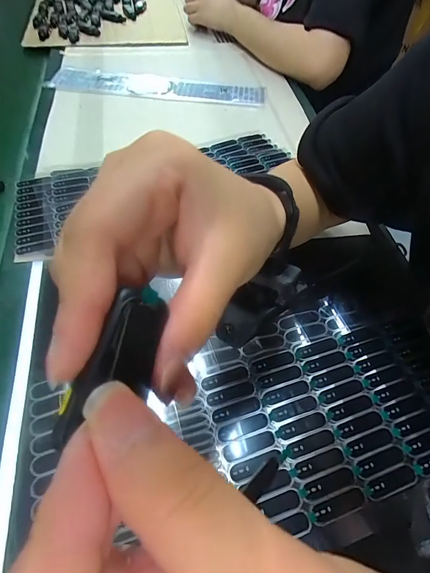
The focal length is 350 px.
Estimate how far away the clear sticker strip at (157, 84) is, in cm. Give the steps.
Edge pixels: (52, 77), (265, 97)
True span ≈ 32.8 cm
Apparent span = √((265 - 52)² + (97 - 77)²) = 214 px
Distance = focal length × true span / apparent span = 350 × 32.8 / 214 = 53.6 cm
